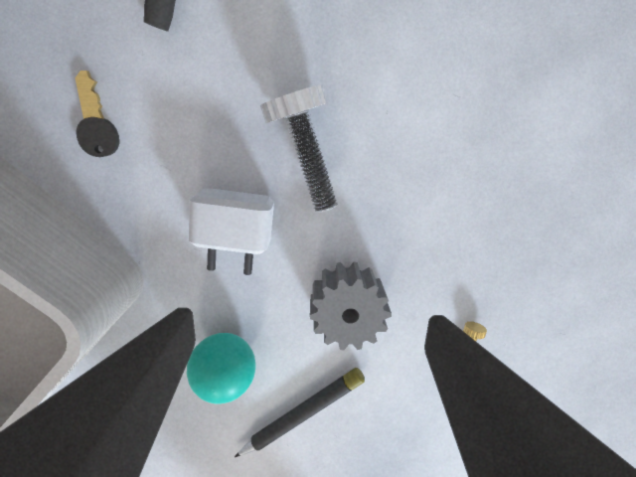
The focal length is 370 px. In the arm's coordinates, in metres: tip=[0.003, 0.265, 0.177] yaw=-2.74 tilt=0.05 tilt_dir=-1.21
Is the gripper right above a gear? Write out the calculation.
Gear: at (345, 298)
Spot straight below the gripper: (313, 235)
Gap right in the picture ≈ 0.017 m
Gap up in the picture ≈ -0.026 m
Picture right, in the arm's axes = (cos(yaw), sin(yaw)) = (cos(-2.74), sin(-2.74)) = (-0.920, -0.391)
Picture up, in the arm's axes = (-sin(yaw), cos(yaw)) = (0.391, -0.920)
Move = gap right · picture right + gap up · picture up = 0.017 · (-0.920, -0.391) + (-0.026) · (0.391, -0.920) = (-0.026, 0.017) m
Target = tip + move = (0.003, 0.265) + (-0.026, 0.017) = (-0.023, 0.282) m
Distance to move = √((-0.026)² + 0.017²) = 0.031 m
Lined up (within 0.02 m)? 0.031 ≥ 0.02, so no
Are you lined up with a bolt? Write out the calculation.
Bolt: at (305, 140)
Spot straight below the gripper: (313, 235)
Gap right in the picture ≈ -0.005 m
Gap up in the picture ≈ 0.051 m
Picture right, in the arm's axes = (cos(yaw), sin(yaw)) = (cos(-2.74), sin(-2.74)) = (-0.920, -0.391)
Picture up, in the arm's axes = (-sin(yaw), cos(yaw)) = (0.391, -0.920)
Move = gap right · picture right + gap up · picture up = -0.005 · (-0.920, -0.391) + 0.051 · (0.391, -0.920) = (0.025, -0.045) m
Target = tip + move = (0.003, 0.265) + (0.025, -0.045) = (0.028, 0.220) m
Distance to move = √(0.025² + (-0.045)²) = 0.051 m
Lined up (within 0.02 m)? 0.051 ≥ 0.02, so no
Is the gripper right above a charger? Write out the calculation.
Charger: at (231, 224)
Spot straight below the gripper: (313, 235)
Gap right in the picture ≈ -0.038 m
Gap up in the picture ≈ 0.012 m
Picture right, in the arm's axes = (cos(yaw), sin(yaw)) = (cos(-2.74), sin(-2.74)) = (-0.920, -0.391)
Picture up, in the arm's axes = (-sin(yaw), cos(yaw)) = (0.391, -0.920)
Move = gap right · picture right + gap up · picture up = -0.038 · (-0.920, -0.391) + 0.012 · (0.391, -0.920) = (0.040, 0.004) m
Target = tip + move = (0.003, 0.265) + (0.040, 0.004) = (0.043, 0.269) m
Distance to move = √(0.040² + 0.004²) = 0.040 m
Lined up (within 0.02 m)? 0.040 ≥ 0.02, so no
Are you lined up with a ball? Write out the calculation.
Ball: at (221, 368)
Spot straight below the gripper: (313, 235)
Gap right in the picture ≈ -0.045 m
Gap up in the picture ≈ -0.061 m
Picture right, in the arm's axes = (cos(yaw), sin(yaw)) = (cos(-2.74), sin(-2.74)) = (-0.920, -0.391)
Picture up, in the arm's axes = (-sin(yaw), cos(yaw)) = (0.391, -0.920)
Move = gap right · picture right + gap up · picture up = -0.045 · (-0.920, -0.391) + (-0.061) · (0.391, -0.920) = (0.018, 0.074) m
Target = tip + move = (0.003, 0.265) + (0.018, 0.074) = (0.021, 0.339) m
Distance to move = √(0.018² + 0.074²) = 0.076 m
Lined up (within 0.02 m)? 0.076 ≥ 0.02, so no
